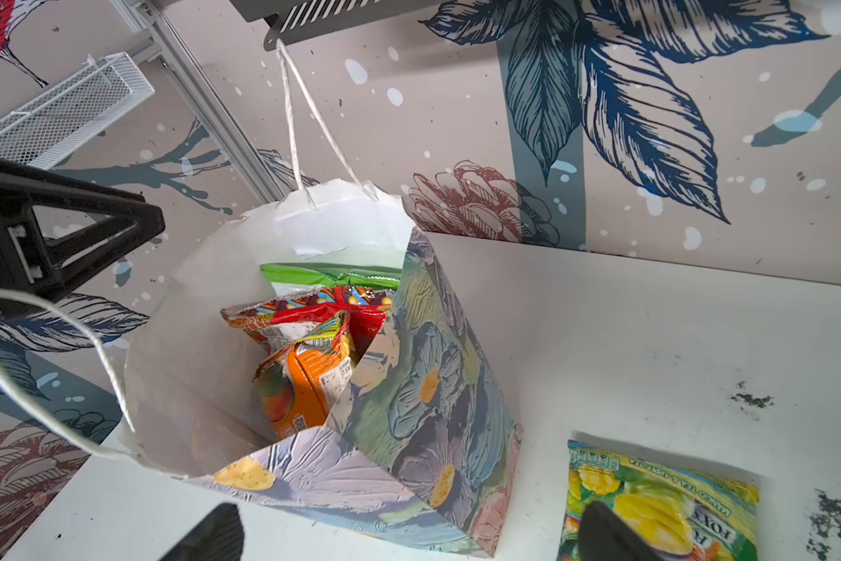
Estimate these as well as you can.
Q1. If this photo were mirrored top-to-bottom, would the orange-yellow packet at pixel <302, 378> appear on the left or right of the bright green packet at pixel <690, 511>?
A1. Left.

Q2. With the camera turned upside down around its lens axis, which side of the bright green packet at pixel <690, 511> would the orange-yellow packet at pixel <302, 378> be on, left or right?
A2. Right.

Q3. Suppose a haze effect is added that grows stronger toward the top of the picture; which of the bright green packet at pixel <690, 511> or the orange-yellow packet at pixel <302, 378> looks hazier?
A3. The orange-yellow packet.

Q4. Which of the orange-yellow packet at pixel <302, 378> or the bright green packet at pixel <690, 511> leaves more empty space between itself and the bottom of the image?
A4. The orange-yellow packet.

